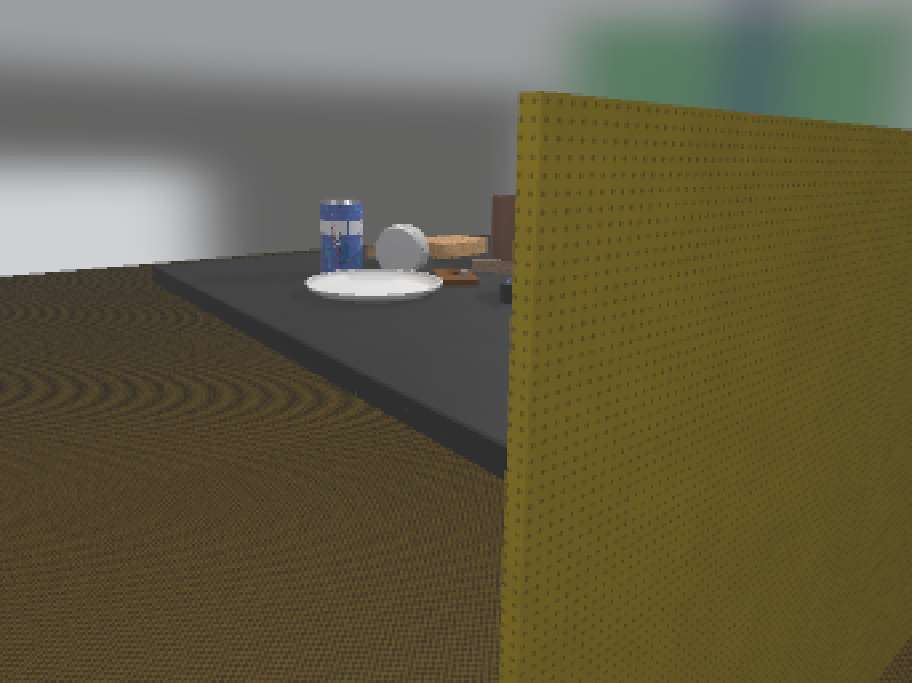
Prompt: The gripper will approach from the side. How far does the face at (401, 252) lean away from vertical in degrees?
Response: 0

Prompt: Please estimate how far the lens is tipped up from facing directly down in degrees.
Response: 74

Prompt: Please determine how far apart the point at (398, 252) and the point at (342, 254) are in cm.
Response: 8.8

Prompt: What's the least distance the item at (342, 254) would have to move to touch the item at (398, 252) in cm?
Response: 2.0

